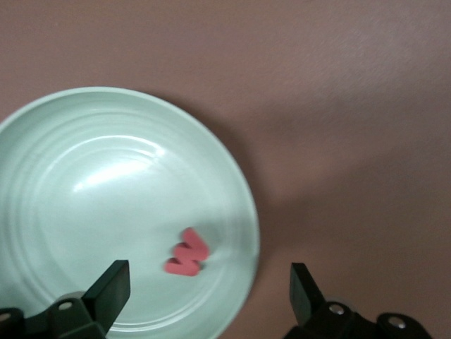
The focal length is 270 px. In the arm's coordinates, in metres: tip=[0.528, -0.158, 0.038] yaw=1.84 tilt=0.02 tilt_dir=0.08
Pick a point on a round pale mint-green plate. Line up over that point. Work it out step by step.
Round pale mint-green plate: at (108, 169)
Spot straight below the gripper: (213, 252)
Error right in the image: about -0.074 m
Error up in the image: about 0.062 m
Image right, in the arm's axes = (cos(yaw), sin(yaw)) = (cos(1.84), sin(1.84)) = (-0.266, 0.964)
Image up, in the arm's axes = (-sin(yaw), cos(yaw)) = (-0.964, -0.266)
Move = error right * image right + error up * image up = -0.074 * (-0.266, 0.964) + 0.062 * (-0.964, -0.266) = (-0.040, -0.088) m
Target = tip + move = (0.528, -0.158) + (-0.040, -0.088) = (0.488, -0.246) m
Distance to move = sqrt((-0.040)^2 + (-0.088)^2) = 0.097 m
Already lined up (within 0.02 m)? 0.097 >= 0.02, so no
